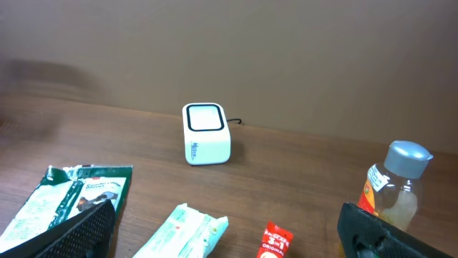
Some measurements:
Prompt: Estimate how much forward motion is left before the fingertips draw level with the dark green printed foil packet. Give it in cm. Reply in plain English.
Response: About 21.3 cm.

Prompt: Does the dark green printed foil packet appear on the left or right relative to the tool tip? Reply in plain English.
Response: left

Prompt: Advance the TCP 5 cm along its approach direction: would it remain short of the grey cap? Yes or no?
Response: yes

